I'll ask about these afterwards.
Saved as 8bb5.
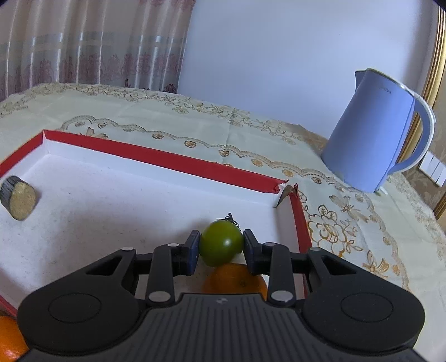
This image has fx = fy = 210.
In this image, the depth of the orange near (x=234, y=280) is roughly 0.105 m.
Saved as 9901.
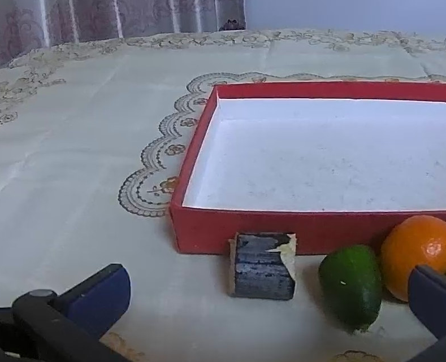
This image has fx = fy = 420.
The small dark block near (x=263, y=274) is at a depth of 0.196 m.
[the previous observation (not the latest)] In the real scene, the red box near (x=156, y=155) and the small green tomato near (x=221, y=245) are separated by 0.129 m, point to point.
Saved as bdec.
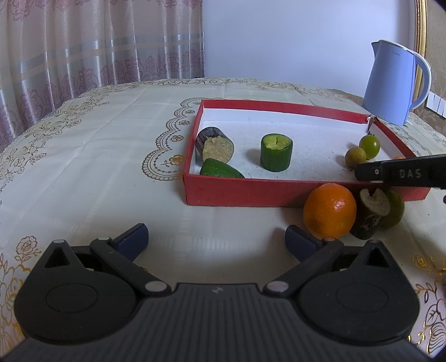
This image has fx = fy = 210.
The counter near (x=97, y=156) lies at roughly 0.239 m from the camera.
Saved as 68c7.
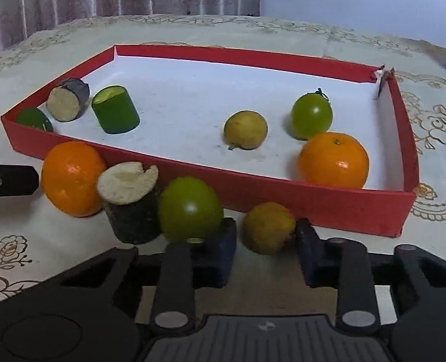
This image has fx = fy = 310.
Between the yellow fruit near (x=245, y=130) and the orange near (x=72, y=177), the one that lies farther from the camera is the yellow fruit.
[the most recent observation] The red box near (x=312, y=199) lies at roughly 0.158 m from the camera.
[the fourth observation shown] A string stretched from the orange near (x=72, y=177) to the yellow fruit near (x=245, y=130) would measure 0.118 m.
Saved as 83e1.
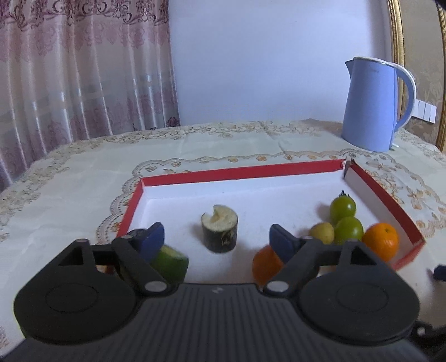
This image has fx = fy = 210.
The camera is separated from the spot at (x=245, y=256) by 0.190 m.
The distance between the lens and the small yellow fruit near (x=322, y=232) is 0.176 m.
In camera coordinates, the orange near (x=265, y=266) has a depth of 0.145 m.
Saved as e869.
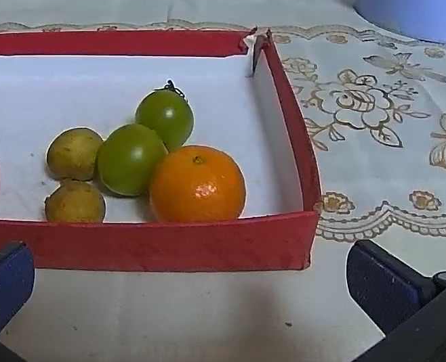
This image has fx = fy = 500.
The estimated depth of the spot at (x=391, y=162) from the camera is 0.293 m.
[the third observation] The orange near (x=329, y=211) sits 0.128 m from the camera.
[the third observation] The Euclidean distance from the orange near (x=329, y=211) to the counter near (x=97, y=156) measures 0.264 m.
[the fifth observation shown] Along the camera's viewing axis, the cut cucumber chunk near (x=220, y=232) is 0.178 m out.
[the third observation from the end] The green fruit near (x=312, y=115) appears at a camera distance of 0.223 m.
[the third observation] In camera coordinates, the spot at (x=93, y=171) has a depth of 0.213 m.
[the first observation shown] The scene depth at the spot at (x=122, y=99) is 0.398 m.
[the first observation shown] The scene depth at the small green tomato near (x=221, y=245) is 0.122 m.
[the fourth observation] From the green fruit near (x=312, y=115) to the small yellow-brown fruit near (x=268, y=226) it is 0.108 m.
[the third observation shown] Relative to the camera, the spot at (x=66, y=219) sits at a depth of 0.154 m.
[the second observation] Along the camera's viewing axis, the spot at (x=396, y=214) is 0.206 m out.
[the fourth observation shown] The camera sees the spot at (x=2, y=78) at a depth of 0.402 m.
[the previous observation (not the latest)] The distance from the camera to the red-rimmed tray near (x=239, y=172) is 0.276 m.
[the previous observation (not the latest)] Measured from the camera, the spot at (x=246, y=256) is 0.190 m away.
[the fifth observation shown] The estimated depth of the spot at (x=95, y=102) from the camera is 0.762 m.
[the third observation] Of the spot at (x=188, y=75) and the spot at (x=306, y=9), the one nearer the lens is the spot at (x=306, y=9).
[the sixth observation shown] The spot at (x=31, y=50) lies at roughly 0.333 m from the camera.
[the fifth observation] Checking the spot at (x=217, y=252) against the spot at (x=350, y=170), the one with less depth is the spot at (x=217, y=252).
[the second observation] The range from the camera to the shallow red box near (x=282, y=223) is 0.221 m.
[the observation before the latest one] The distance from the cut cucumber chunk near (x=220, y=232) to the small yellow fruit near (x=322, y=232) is 0.099 m.
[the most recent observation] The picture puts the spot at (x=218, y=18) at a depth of 0.469 m.
